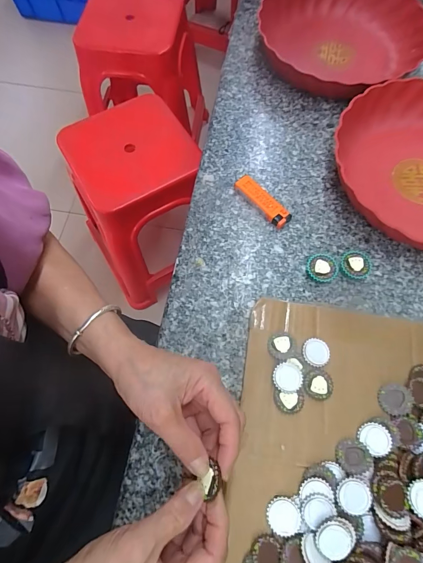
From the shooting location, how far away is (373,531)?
0.904 ft

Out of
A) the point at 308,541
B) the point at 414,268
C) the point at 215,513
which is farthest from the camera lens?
the point at 414,268

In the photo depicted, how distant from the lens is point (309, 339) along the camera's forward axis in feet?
1.100

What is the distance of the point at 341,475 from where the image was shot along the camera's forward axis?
290 millimetres

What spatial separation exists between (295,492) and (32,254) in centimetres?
30.7

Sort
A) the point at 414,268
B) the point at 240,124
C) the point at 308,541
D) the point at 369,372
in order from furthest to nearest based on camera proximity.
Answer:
1. the point at 240,124
2. the point at 414,268
3. the point at 369,372
4. the point at 308,541

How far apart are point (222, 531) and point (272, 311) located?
192 millimetres

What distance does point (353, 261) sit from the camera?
1.175ft

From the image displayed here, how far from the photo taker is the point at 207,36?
138.4 cm

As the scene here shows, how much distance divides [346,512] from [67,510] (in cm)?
26.0

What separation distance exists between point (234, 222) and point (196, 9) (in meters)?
1.804

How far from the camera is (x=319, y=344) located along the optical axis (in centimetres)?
33.3

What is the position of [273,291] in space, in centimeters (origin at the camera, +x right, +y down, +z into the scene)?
(7.0, 1.0, 36.7)

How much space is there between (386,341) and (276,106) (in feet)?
1.143

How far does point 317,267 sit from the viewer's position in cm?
35.5

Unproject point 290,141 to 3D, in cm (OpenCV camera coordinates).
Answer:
(10.8, -19.2, 44.0)

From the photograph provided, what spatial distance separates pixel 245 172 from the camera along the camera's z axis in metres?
0.425

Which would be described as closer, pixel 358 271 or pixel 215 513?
pixel 215 513

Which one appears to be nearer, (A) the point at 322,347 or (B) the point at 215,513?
(B) the point at 215,513

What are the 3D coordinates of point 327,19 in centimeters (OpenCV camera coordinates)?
(18.9, -42.8, 52.0)

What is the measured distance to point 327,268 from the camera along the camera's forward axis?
35.4cm

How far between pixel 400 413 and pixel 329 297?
0.129 meters
